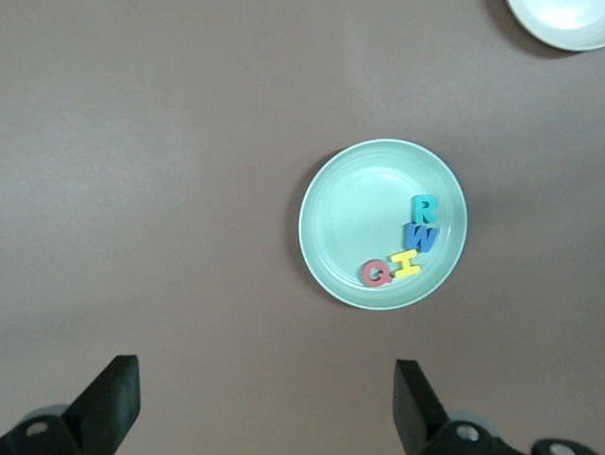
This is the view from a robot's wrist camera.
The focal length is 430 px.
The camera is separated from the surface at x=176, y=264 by 50 cm.
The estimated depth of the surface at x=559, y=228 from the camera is 55 cm.
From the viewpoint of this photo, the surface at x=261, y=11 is 48 cm away.
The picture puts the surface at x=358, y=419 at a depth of 56 cm.
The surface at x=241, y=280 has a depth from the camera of 51 cm.
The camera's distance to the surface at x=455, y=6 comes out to 50 cm.
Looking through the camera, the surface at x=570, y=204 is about 55 cm away.
